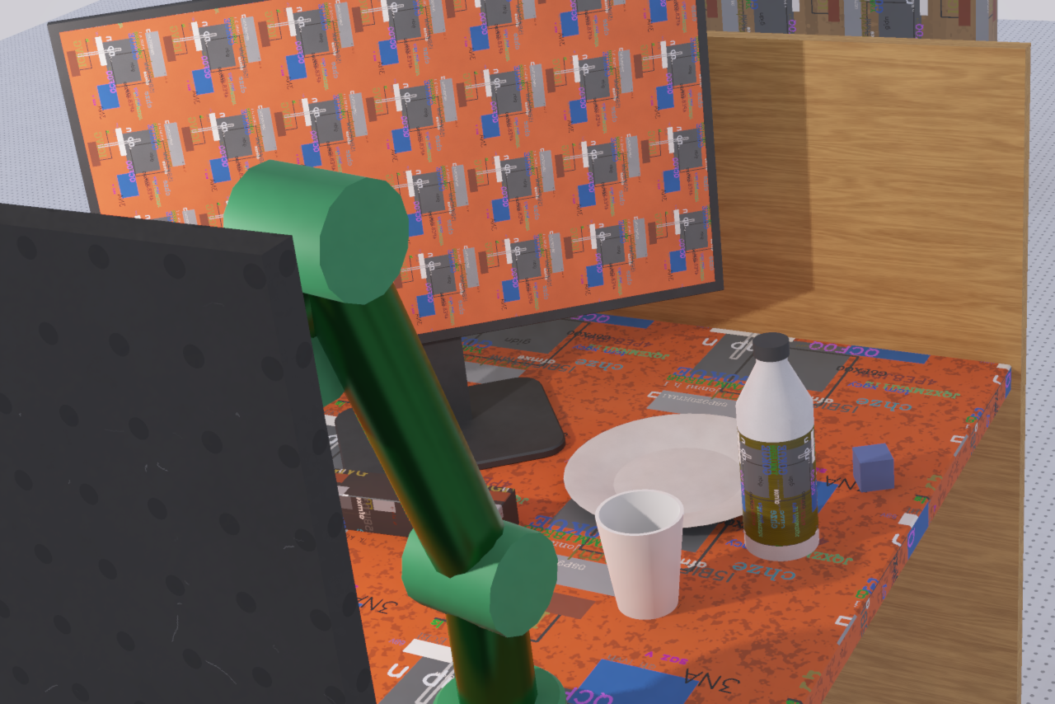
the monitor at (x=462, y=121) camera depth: 1.63 m
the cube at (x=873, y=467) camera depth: 1.57 m
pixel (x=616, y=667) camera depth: 1.39 m
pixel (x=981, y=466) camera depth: 1.84 m
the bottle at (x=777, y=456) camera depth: 1.45 m
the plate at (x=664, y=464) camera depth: 1.66 m
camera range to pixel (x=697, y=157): 1.69 m
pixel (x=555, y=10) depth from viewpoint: 1.61 m
